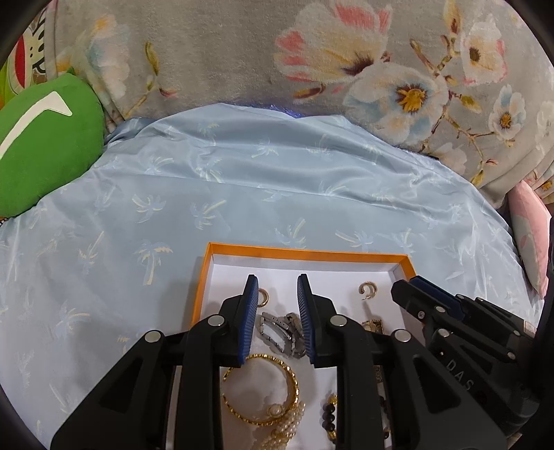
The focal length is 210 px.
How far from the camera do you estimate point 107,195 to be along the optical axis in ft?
0.736

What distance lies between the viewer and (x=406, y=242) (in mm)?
257

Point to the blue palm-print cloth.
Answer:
(277,194)

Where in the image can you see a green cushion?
(45,145)

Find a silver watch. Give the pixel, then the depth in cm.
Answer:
(282,327), 15.4 cm

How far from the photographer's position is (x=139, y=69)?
24.7cm

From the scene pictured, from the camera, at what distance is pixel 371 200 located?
0.299 metres

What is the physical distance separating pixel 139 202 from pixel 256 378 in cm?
23.7

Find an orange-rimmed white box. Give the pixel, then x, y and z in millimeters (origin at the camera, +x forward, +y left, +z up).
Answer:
(305,252), at (187, -25, -24)

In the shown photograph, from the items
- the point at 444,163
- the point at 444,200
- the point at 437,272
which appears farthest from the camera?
the point at 444,163

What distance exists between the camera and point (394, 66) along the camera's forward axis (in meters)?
0.247

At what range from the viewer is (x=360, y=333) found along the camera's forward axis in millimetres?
68

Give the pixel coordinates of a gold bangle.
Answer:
[263, 391]

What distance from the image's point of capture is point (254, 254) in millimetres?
186

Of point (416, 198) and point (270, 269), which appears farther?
point (416, 198)

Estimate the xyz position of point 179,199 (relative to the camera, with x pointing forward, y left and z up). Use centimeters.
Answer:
(24.5, 12.1, 3.1)

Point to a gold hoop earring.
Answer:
[265,296]

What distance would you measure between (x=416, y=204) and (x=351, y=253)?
0.660 ft

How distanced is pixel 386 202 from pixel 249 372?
29.1 centimetres

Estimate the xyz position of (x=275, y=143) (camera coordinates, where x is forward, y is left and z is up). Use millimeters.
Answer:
(312, 2, 125)

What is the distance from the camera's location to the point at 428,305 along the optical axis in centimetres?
10.5

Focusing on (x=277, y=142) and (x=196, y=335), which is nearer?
(x=196, y=335)

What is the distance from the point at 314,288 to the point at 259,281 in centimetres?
5.2
